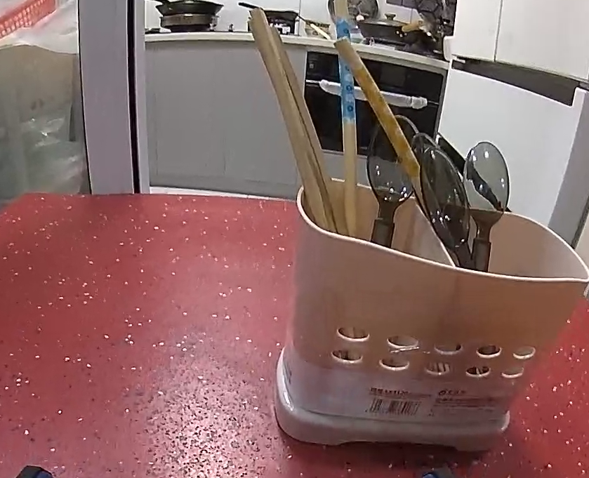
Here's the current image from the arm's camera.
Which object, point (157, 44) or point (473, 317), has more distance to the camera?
Between point (157, 44) and point (473, 317), the more distant from the lens is point (157, 44).
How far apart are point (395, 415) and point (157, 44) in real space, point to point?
The straight-line distance between point (395, 415) and point (157, 44) is 198.5 centimetres.
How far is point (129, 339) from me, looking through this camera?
In camera coordinates, point (129, 339) has a depth of 29.3 centimetres.
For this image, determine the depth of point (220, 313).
Along the camera's viewing axis, point (220, 313) is 33.4 centimetres out.
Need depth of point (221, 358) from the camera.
Measured from the camera, point (221, 358) is 28.7 centimetres away.
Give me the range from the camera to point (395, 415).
The distance between the camera and point (395, 415) comes out to 22.1 centimetres.
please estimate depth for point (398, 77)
Along the camera's viewing axis, point (398, 77) is 176.8 centimetres out.
